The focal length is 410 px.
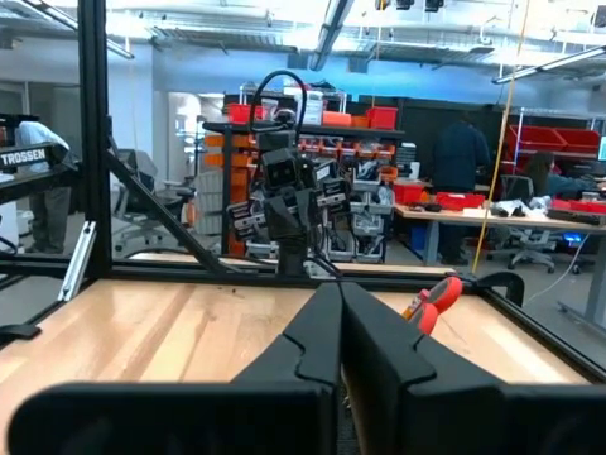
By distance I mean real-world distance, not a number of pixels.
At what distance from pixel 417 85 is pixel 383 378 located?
17.095 ft

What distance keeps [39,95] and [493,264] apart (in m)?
5.043

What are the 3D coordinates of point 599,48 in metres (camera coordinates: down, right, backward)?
(-1.821, 3.013, -4.190)

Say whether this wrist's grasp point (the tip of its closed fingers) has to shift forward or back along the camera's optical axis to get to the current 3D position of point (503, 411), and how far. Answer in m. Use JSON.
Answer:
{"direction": "back", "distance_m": 0.074}

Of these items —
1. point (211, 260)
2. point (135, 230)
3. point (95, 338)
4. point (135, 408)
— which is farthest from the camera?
point (135, 230)

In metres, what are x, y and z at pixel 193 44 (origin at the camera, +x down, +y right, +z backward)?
(-2.100, -1.261, -4.693)

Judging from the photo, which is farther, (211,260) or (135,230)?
(135,230)

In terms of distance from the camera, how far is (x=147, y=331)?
1.818ft

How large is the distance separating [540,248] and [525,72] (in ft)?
7.247

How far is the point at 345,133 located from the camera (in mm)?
2232

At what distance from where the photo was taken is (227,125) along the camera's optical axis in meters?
2.472

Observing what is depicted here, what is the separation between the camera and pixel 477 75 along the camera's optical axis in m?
4.828

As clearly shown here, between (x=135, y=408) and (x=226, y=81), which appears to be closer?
(x=135, y=408)

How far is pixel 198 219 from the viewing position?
105.63 inches

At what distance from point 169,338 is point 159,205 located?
287 millimetres

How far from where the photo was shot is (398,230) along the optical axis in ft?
12.565

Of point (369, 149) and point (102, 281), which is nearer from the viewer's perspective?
point (102, 281)

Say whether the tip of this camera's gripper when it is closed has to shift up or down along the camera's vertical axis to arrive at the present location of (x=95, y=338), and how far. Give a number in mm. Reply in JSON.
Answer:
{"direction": "down", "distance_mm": 124}

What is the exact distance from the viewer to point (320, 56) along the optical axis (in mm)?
4696

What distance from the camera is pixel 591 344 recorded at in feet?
8.083

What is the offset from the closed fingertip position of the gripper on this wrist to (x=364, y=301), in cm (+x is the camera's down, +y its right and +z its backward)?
(-0.3, 0.4, 1.9)

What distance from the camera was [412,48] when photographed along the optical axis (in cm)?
466.3

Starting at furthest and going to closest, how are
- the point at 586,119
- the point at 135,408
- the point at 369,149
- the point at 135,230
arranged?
the point at 586,119
the point at 135,230
the point at 369,149
the point at 135,408

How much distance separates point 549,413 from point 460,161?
12.754 feet

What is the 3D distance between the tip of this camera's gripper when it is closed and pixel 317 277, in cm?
66.4

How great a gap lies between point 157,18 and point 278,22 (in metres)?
1.301

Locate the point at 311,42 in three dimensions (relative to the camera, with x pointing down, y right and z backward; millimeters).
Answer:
(-2064, 87, -4575)
